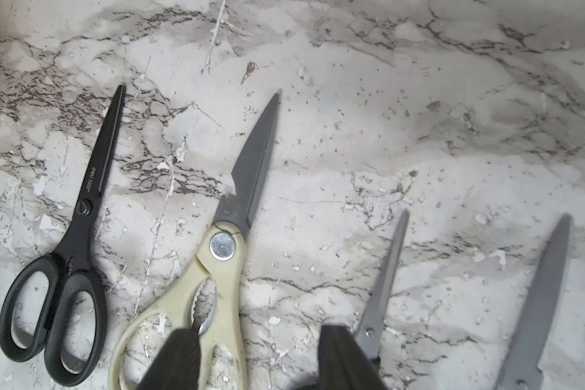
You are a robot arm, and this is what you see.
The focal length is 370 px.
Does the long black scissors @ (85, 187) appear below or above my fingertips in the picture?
The long black scissors @ (85, 187) appears above the fingertips in the picture.
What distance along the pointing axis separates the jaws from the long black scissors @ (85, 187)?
5.2 in along the approach axis.
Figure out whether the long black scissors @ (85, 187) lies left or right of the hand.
For the long black scissors @ (85, 187), it's left.
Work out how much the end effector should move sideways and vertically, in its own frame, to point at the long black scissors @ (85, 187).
Go 4.1 in left and 1.5 in down.
